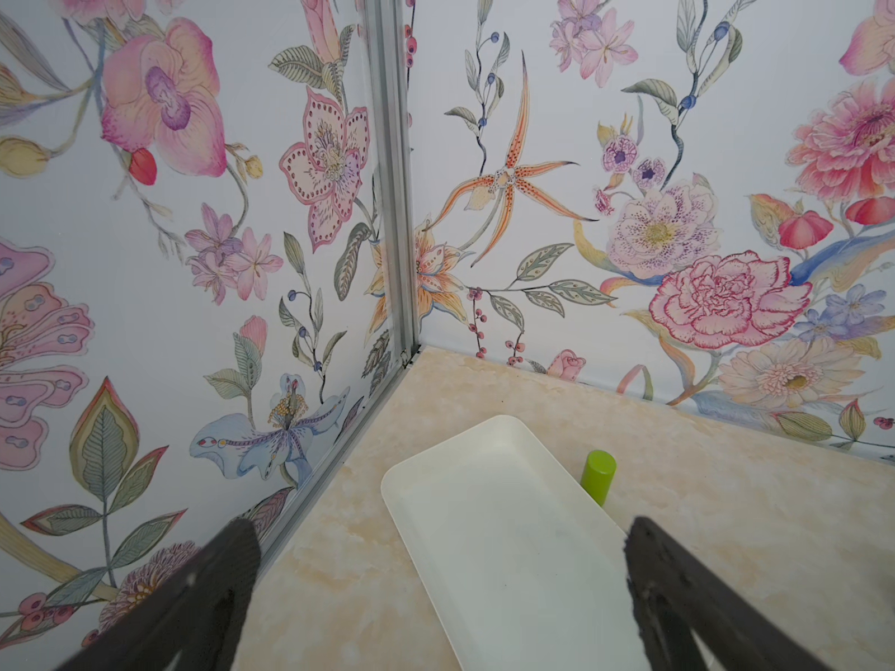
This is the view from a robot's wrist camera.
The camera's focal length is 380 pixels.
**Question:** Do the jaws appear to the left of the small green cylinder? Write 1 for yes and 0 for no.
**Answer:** 1

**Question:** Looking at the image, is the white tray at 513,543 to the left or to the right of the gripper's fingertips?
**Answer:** Right.

